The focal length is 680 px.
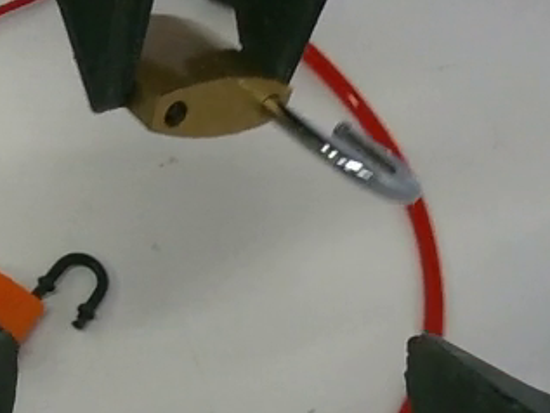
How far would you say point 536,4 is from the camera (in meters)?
0.643

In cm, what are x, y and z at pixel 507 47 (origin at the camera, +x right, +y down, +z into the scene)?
(19.2, -13.1, 59.8)

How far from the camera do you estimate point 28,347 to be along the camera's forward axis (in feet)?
1.096

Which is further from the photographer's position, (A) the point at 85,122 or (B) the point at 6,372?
(A) the point at 85,122

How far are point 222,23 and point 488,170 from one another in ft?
0.726

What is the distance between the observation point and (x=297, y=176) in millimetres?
452

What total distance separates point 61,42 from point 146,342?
204 mm

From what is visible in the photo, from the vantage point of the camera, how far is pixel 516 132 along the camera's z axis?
55.2 centimetres

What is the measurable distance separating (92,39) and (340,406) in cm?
28.1

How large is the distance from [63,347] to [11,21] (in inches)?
8.51

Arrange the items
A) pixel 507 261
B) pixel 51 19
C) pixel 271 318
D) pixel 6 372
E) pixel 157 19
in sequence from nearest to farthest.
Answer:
pixel 6 372
pixel 157 19
pixel 271 318
pixel 51 19
pixel 507 261

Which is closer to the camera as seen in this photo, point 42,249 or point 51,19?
point 42,249

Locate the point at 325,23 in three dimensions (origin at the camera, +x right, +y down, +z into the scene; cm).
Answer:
(3.6, -13.7, 53.1)

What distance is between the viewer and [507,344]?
0.450 meters

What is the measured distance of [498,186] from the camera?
0.516 meters

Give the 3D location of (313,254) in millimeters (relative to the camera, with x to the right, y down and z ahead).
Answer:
(23, 30, 427)

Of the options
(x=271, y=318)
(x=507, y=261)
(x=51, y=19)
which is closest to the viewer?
(x=271, y=318)

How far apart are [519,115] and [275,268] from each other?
267mm

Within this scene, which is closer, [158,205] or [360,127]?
[158,205]

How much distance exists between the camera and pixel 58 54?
1.402ft

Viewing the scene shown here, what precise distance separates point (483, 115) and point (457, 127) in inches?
1.25

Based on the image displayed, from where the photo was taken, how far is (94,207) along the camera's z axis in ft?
1.266

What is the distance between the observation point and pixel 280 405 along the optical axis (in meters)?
0.370
